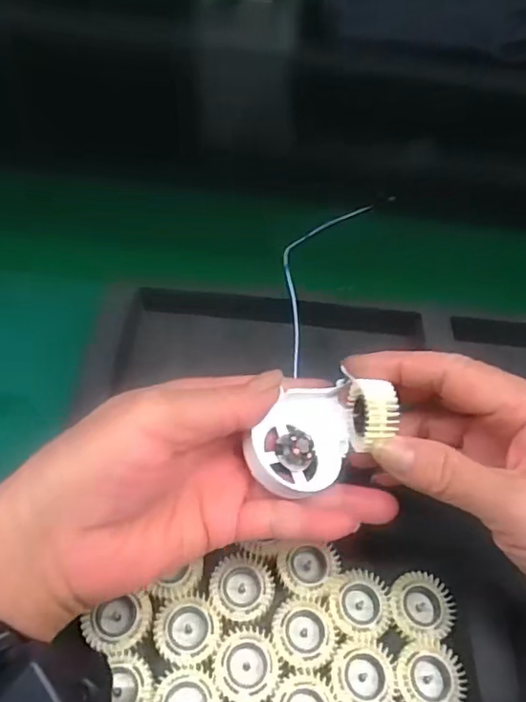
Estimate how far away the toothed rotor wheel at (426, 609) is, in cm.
27.8
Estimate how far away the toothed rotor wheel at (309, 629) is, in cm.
26.5
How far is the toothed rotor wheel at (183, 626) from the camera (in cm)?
25.9
